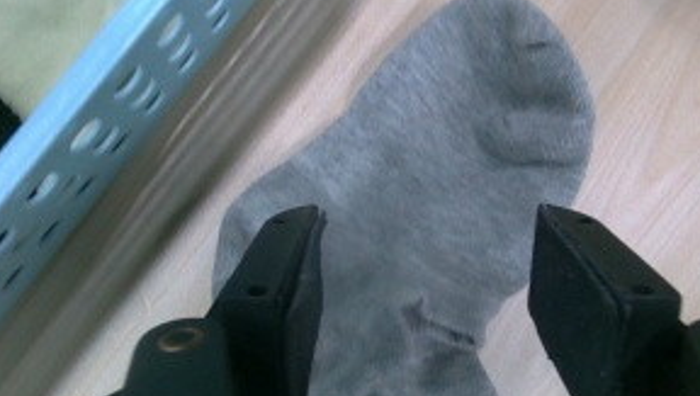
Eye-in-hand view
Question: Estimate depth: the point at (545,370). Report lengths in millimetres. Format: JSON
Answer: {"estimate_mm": 194}

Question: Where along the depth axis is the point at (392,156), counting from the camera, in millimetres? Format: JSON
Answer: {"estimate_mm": 178}

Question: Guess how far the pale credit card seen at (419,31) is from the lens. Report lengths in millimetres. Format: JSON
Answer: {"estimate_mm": null}

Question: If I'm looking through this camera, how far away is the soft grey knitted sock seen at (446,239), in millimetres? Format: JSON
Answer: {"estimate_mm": 178}

